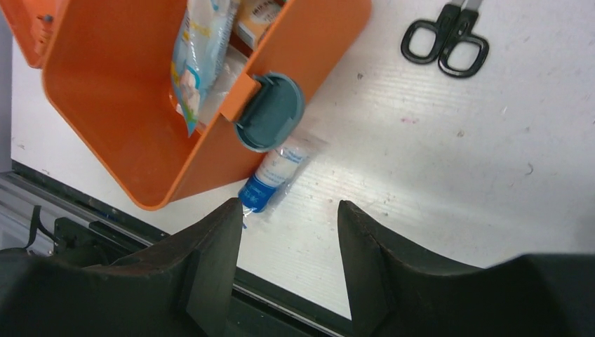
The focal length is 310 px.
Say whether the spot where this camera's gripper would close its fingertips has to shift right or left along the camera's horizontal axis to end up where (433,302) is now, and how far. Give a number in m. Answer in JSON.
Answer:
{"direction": "right", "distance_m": 0.026}

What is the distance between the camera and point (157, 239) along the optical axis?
38.9 cm

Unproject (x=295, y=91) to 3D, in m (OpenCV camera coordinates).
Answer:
(0.000, -0.043, 0.170)

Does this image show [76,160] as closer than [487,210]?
No

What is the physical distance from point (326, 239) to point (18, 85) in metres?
0.520

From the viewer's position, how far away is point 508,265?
0.120ft

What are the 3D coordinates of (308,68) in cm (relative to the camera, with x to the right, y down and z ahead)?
(1.0, -7.3, 22.3)

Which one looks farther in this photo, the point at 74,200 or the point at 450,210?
the point at 74,200

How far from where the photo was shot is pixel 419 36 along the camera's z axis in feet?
0.786

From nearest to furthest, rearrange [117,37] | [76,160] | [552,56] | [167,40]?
[552,56]
[117,37]
[167,40]
[76,160]

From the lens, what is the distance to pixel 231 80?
290 mm

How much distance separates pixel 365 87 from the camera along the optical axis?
10.32 inches

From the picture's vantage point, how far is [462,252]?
0.247 metres

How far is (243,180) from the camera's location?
0.320m

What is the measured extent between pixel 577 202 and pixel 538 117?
66 mm

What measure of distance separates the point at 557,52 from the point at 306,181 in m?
0.212

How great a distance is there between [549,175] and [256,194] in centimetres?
22.9

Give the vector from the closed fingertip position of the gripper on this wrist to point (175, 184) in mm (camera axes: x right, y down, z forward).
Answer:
(-74, -8, 45)

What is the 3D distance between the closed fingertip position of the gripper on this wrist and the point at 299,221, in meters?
0.156

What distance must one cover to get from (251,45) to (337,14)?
8.9cm

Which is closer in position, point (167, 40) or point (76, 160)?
point (167, 40)

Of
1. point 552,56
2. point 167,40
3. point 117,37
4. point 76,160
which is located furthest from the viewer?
point 76,160

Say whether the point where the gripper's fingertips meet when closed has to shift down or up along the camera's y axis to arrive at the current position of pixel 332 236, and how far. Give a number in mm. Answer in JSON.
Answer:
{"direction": "down", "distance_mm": 47}

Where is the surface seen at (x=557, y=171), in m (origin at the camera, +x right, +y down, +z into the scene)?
(0.189, 0.003, 0.216)

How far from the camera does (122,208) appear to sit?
1.319 feet

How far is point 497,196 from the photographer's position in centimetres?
23.3

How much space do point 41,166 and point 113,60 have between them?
31.1cm
